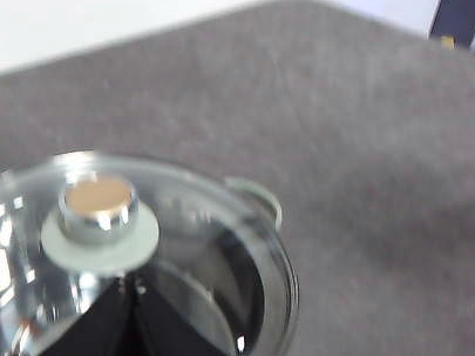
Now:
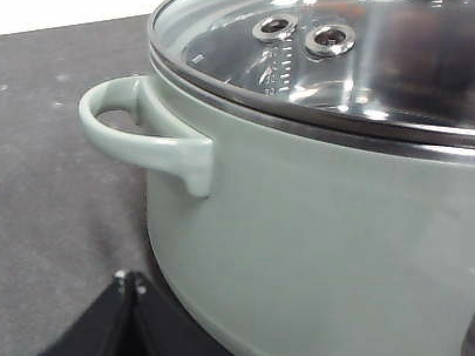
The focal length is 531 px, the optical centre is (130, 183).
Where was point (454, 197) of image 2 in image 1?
out of view
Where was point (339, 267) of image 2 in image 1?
out of view
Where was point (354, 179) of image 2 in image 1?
out of view
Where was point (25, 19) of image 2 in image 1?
out of view
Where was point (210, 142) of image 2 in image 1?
out of view
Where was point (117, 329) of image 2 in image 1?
on the gripper
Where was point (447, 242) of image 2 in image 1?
out of view
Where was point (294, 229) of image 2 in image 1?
out of view
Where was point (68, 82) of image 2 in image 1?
out of view
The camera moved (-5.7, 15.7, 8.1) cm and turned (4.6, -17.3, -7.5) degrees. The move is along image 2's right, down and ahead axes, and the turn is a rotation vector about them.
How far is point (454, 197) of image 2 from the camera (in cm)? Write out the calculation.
Match in image 1: out of view, so can't triangulate
Depth by eye: about 15.2 cm
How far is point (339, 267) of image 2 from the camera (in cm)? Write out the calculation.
Match in image 1: out of view, so can't triangulate
Depth by eye: about 18.0 cm
